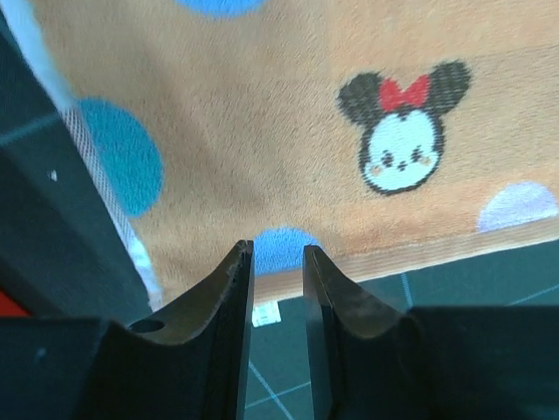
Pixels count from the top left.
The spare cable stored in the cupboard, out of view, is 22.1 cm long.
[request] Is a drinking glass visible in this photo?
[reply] No, there is no drinking glass visible in this photo.
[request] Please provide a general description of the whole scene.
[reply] A peach-coloured fabric with blue spots and a cartoon mouse face wearing a red bow lies on a dark teal tiled surface. A small white tag is visible at its lower edge, and part of a red object appears at the left edge of the photo. Two dark gripper fingers extend into view from the bottom.
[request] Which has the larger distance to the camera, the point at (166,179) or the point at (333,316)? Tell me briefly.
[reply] Looks like the point at (166,179).
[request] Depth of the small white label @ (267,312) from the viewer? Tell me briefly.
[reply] I'd say 22.0 cm.
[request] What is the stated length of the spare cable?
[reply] The spare cable is stated to be 22.1 cm long.
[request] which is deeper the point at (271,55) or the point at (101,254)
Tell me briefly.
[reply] The point at (101,254), I'd say.
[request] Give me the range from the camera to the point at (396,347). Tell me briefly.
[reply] Close to 4.2 cm.
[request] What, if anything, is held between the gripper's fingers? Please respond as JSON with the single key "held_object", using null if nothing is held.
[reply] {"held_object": null}
